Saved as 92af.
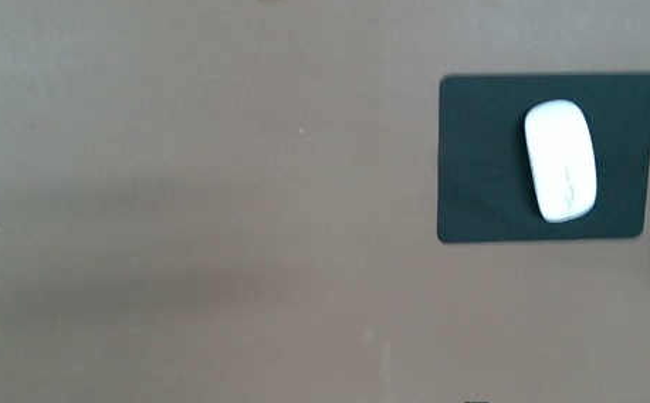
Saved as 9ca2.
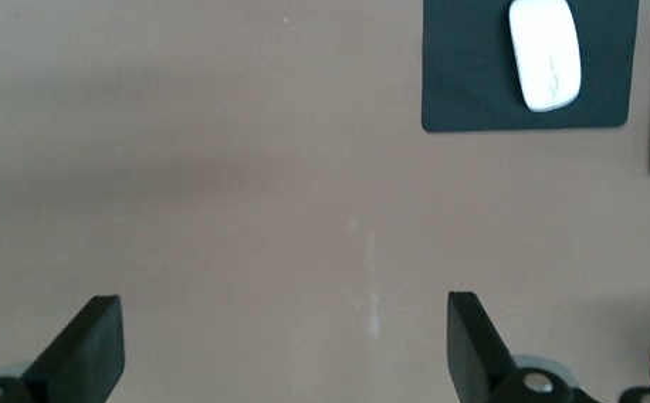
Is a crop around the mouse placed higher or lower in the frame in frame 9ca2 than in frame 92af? higher
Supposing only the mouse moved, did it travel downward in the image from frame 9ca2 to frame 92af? yes
